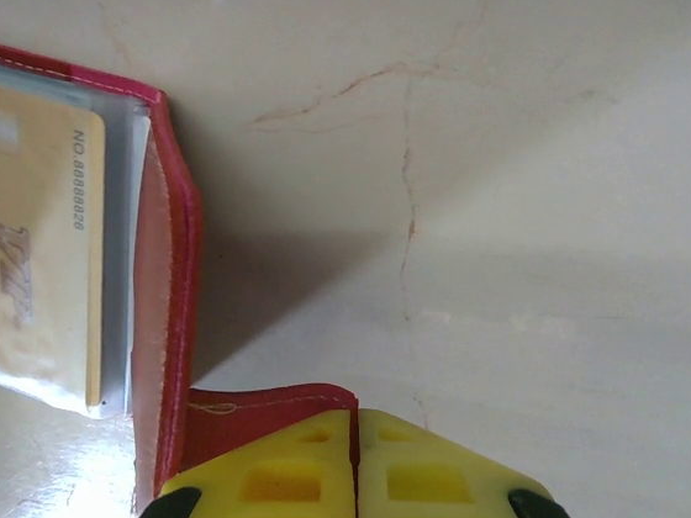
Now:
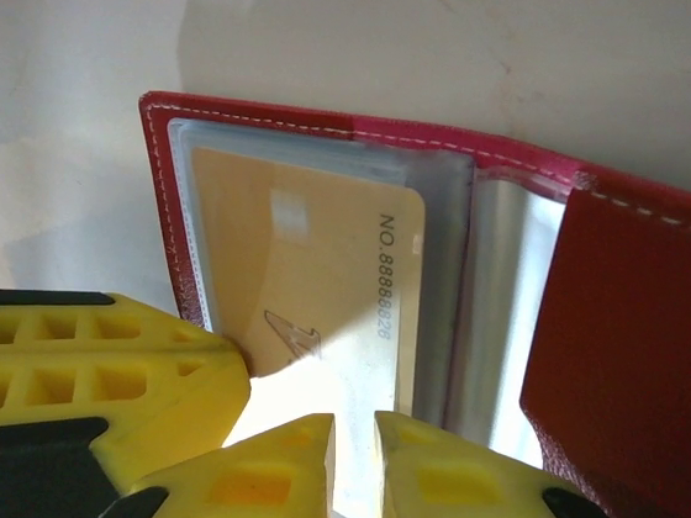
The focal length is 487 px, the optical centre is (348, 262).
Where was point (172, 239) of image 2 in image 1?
out of view
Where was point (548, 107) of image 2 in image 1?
[130, 26]
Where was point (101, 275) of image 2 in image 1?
out of view
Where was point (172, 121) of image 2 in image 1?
out of view
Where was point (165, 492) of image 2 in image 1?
on the gripper
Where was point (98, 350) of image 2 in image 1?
out of view
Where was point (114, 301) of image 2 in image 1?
out of view
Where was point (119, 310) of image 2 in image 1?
out of view
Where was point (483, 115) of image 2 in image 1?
[98, 38]
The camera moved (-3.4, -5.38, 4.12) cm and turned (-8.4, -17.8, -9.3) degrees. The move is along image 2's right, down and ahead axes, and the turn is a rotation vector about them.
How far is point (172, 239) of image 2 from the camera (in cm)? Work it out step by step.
Match in image 1: out of view, so can't triangulate
Estimated depth ~ 13.3 cm
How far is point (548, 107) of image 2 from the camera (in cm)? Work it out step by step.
Match in image 1: (130, 26)
Lens distortion: small
With the camera's turn undone = (130, 26) rotated by (8.4, 17.8, 9.3) degrees = (329, -68)
Disparity in x = 329 - 548 = -219 px
Pixels from centre = 329 - 348 = -19 px
Depth = (focal length * move right - pixels from centre * move ahead) / disparity = (487 * (-3.4) - (-19) * 4.12) / (-219) = (-1655.8 - (-78.28)) / (-219) = -1577.52 / (-219) = 7.2 cm
